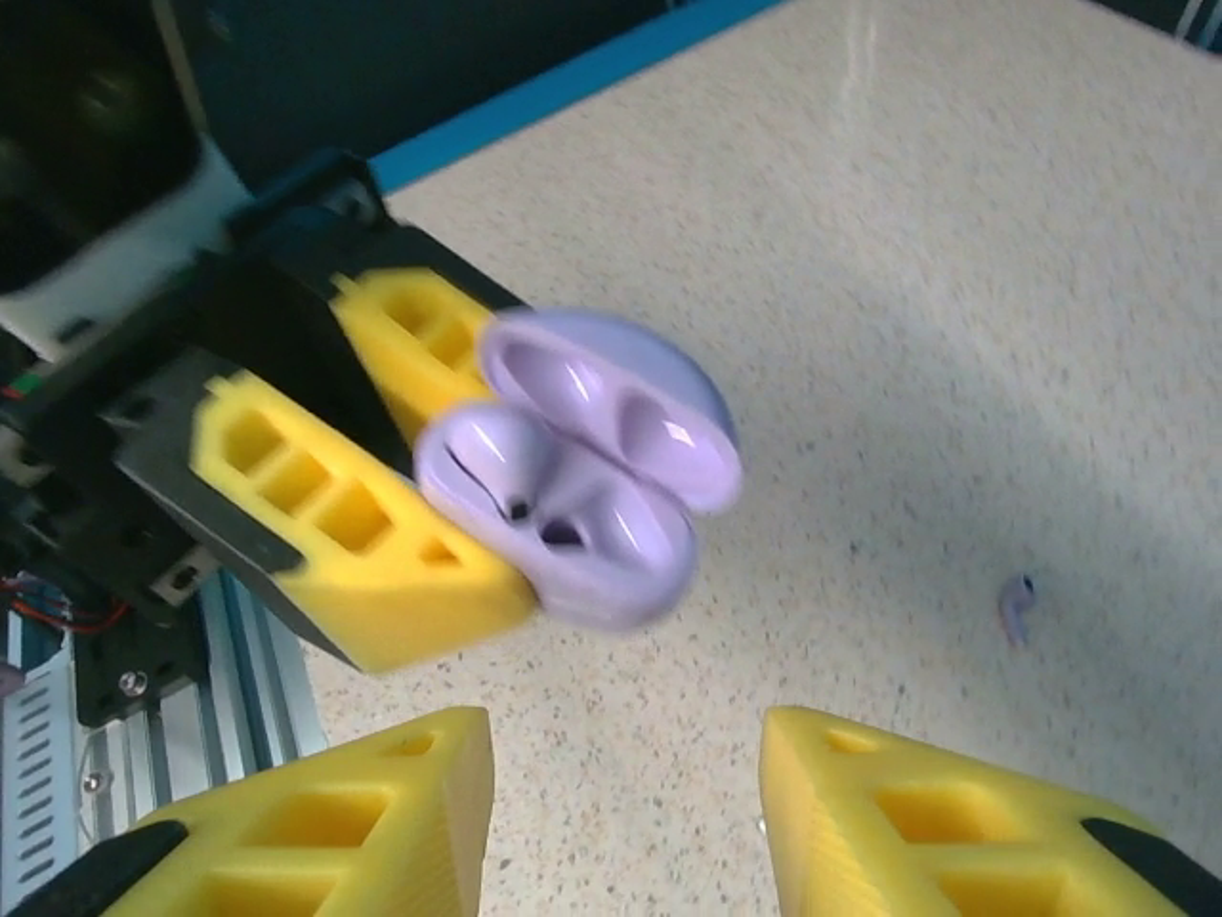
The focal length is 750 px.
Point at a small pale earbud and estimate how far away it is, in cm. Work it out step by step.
Location: (503, 447)
Endpoints: (449, 433), (545, 480)
Span in pixels = √((545 − 449)² + (480 − 433)²) = 107 px
True span ≈ 1.7 cm
Distance = focal length × true span / span in pixels = 750 × 1.7 / 107 = 11.9 cm
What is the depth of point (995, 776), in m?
0.070
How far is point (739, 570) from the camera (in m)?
0.379
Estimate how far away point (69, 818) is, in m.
0.377
